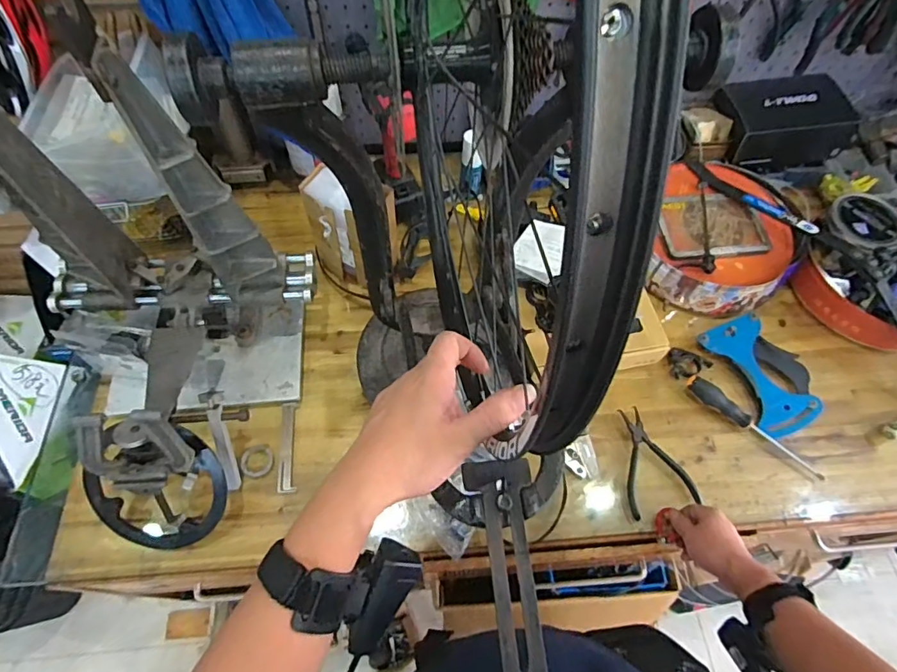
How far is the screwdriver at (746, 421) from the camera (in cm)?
77.0
